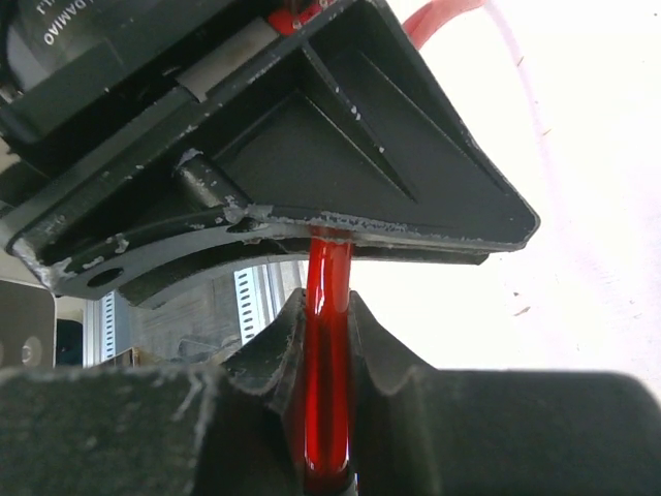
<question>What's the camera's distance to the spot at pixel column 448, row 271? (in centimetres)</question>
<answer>approx. 40.7 cm</answer>
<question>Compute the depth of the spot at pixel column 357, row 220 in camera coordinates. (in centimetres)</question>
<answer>approx. 10.0 cm</answer>
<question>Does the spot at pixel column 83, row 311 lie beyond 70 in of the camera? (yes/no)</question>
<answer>no</answer>
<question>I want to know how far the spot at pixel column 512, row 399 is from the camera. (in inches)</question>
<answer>approx. 1.3 in</answer>
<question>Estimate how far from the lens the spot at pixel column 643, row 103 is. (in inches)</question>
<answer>approx. 13.1 in</answer>
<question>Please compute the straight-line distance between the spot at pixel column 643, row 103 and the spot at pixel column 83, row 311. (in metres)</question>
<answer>approx. 0.963 m</answer>
